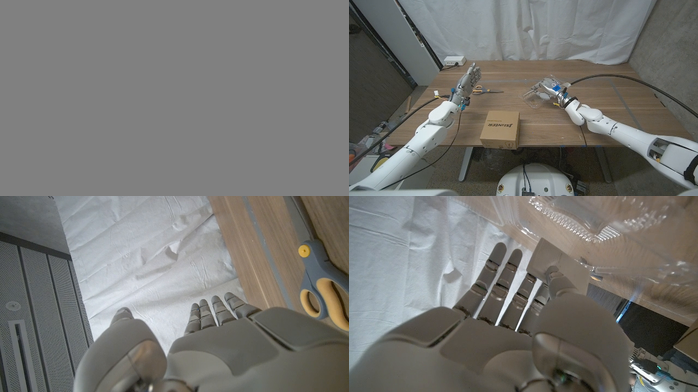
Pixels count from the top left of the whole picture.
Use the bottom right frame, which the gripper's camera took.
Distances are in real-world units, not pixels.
Checking: how far is point (523, 205) from point (584, 225)?
Answer:
About 10.1 cm.
distance point (662, 290) and point (631, 289)
Answer:
About 14.2 cm.
Need depth of point (631, 289) from the camera.
Answer:
About 38.7 cm.
Could you tell me how far apart point (479, 237) and point (447, 285) really are?
Answer:
About 22.8 cm.
In this photo, does point (447, 285) lie less than 100 cm from the point the shot was taken from?
Answer:
Yes.
Please tell me the depth of point (523, 205) as seen from the camera.
Answer:
About 19.6 cm.
Which of point (479, 237) and point (584, 225) is the camera farther from?
Answer:
Point (479, 237).
How far does point (662, 290) lie from the point of view of this shot?
Answer:
About 25.5 cm.
